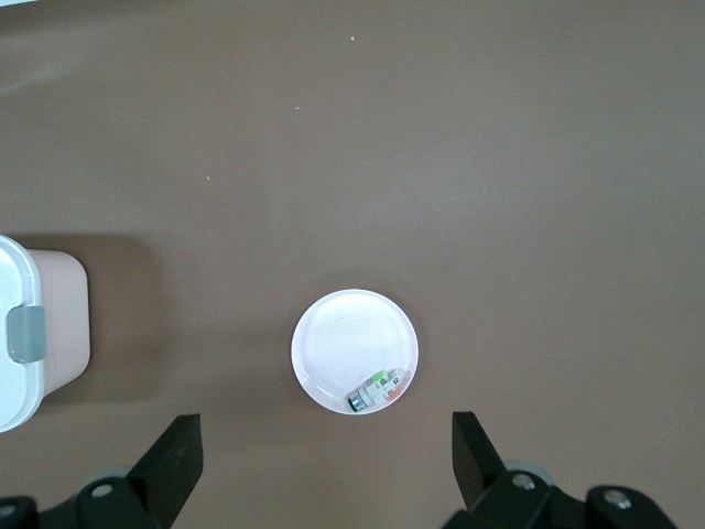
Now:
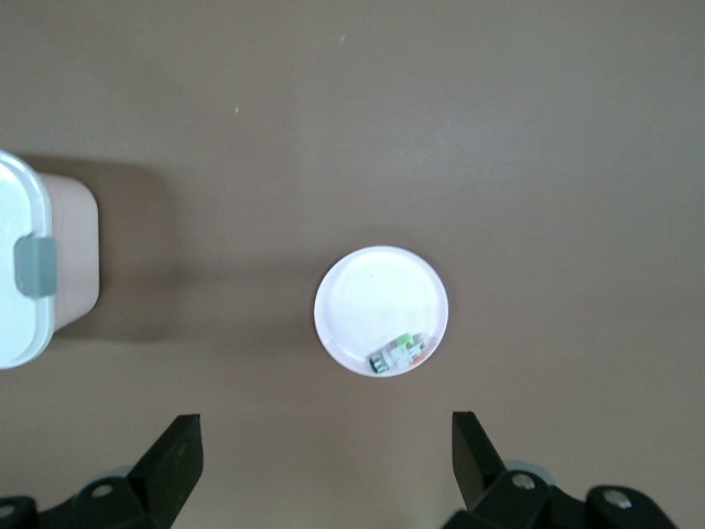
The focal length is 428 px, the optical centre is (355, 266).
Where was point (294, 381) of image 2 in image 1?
[279, 427]
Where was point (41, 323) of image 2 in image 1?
[31, 387]
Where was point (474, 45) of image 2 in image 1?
[413, 104]
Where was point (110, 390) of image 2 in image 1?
[103, 451]
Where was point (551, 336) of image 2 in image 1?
[520, 361]
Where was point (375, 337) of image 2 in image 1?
[352, 377]
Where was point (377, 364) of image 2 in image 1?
[355, 402]
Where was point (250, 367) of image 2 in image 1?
[236, 416]
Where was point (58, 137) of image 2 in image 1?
[50, 216]
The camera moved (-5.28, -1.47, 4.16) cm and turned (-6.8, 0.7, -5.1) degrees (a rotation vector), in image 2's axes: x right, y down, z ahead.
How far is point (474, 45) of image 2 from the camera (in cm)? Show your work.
In image 1: (413, 104)
Lens distortion: small
Corrected for the turn = (413, 104) rotated by (6.8, -0.7, 5.1) degrees = (428, 49)
Shift in x = 428 − 474 = -46 px
Pixels from centre = 428 − 355 = 73 px
Depth = (focal length × move right − pixels from centre × move ahead) / shift = (428 × (-5.28) − 73 × 4.16) / (-46) = (-2259.84 − 303.68) / (-46) = -2563.52 / (-46) = 55.7 cm
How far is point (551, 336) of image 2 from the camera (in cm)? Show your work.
In image 1: (520, 361)
Lens distortion: small
Corrected for the turn = (520, 361) rotated by (6.8, -0.7, 5.1) degrees = (504, 322)
Shift in x = 504 − 551 = -47 px
Pixels from centre = 504 − 355 = 149 px
Depth = (focal length × move right − pixels from centre × move ahead) / shift = (428 × (-5.28) − 149 × 4.16) / (-47) = (-2259.84 − 619.84) / (-47) = -2879.68 / (-47) = 61.3 cm
